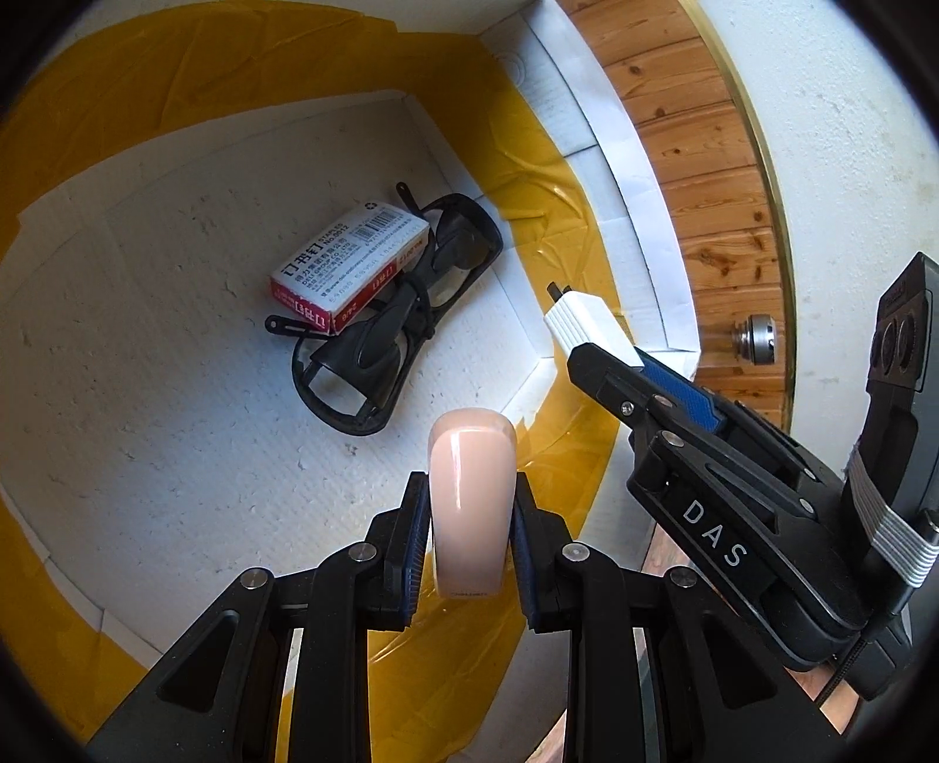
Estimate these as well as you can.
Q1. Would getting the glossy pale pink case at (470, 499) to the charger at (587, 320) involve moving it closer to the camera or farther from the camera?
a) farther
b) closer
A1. a

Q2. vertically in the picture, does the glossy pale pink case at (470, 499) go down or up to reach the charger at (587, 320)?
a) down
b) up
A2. b

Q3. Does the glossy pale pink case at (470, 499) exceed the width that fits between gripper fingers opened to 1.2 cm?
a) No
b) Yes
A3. b

